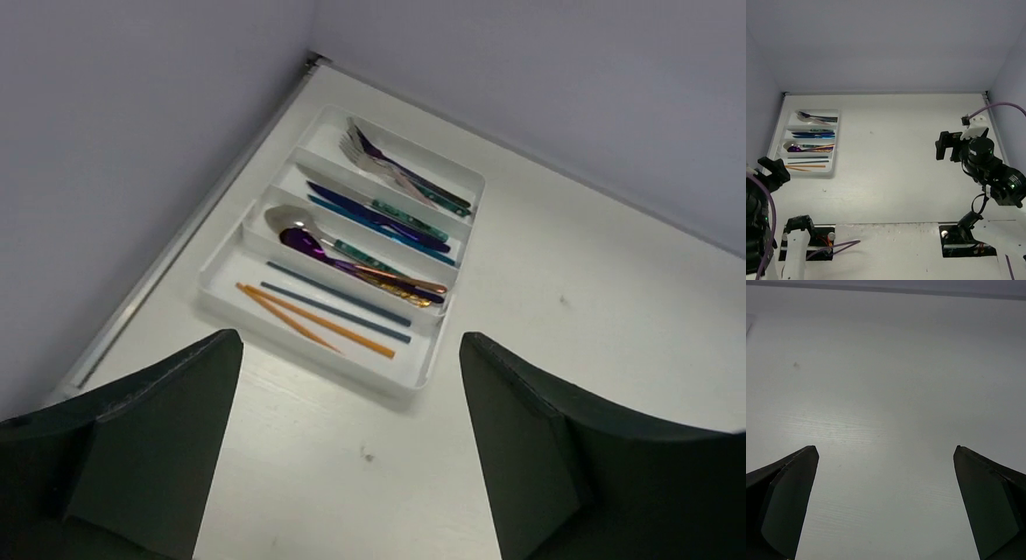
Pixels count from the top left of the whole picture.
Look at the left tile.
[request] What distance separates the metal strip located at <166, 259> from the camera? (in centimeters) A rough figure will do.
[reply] 52
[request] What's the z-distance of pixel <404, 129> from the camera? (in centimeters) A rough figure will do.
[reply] 72
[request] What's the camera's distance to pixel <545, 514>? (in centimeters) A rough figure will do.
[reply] 8
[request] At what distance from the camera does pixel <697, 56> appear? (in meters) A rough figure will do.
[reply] 0.59
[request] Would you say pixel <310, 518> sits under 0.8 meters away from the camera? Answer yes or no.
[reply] Yes
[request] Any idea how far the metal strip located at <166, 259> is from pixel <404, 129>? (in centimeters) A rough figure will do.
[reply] 41
